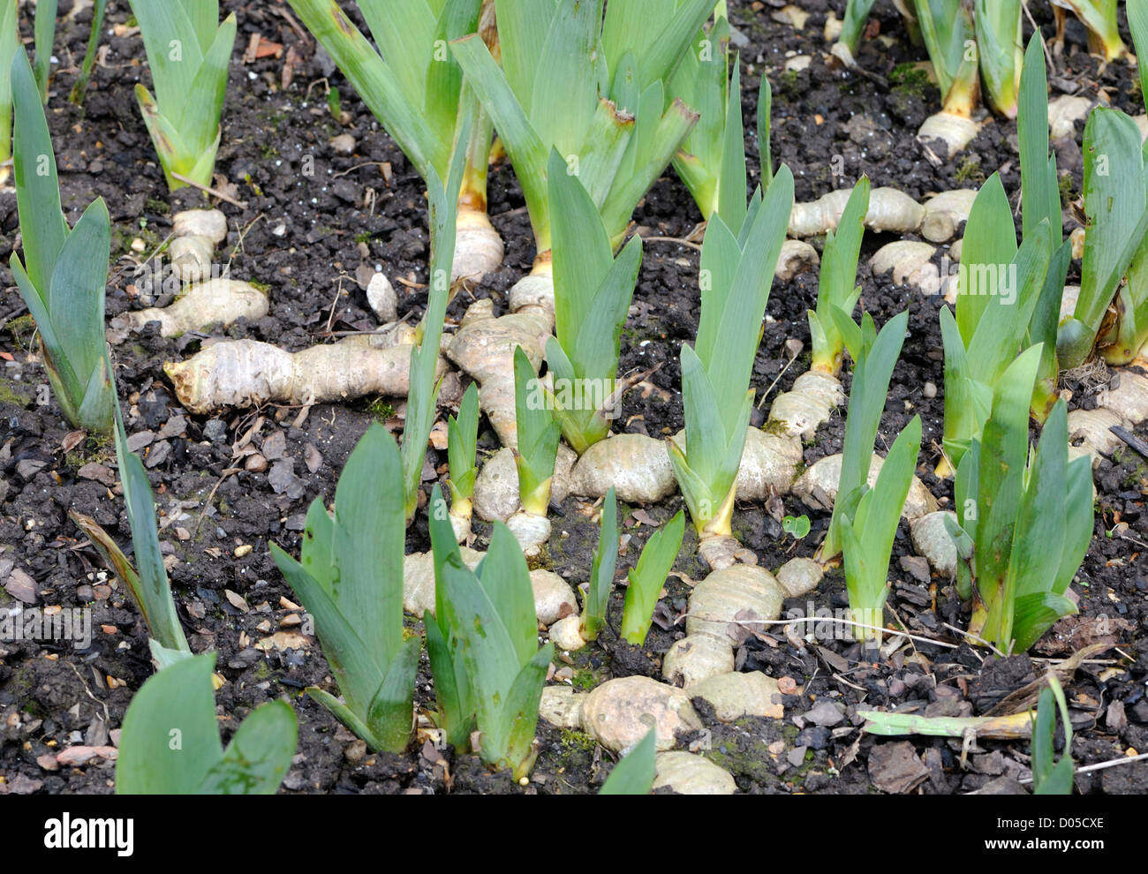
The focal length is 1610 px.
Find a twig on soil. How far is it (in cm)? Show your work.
Location: (856, 625)
Edges: (685, 614), (959, 644)
Size in pixels = √((959 - 685)² + (644 - 614)²) = 276 px
Actual size ≈ 14.7 cm
Depth = focal length · actual size / size in pixels = 1610 · 14.7 / 276 = 85.8 cm
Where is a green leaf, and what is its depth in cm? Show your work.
Location: (360, 590)
Edges: (367, 429), (372, 746)
Size in pixels = √((372 - 367)² + (746 - 429)²) = 317 px
Actual size ≈ 14.7 cm
Depth = focal length · actual size / size in pixels = 1610 · 14.7 / 317 = 74.7 cm
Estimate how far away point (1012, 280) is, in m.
0.90
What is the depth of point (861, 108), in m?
1.27
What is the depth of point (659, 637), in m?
0.89
